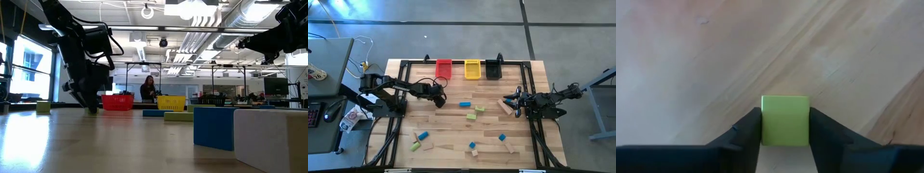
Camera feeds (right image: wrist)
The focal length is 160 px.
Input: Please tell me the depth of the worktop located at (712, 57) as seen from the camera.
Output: Around 11.1 cm.
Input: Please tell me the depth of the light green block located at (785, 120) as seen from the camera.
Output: Around 9.5 cm.
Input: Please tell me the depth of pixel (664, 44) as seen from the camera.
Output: Around 11.2 cm.
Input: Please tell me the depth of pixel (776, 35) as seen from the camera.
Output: Around 10.9 cm.
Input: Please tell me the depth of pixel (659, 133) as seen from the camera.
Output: Around 11.2 cm.
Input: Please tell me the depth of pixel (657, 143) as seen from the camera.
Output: Around 11.2 cm.
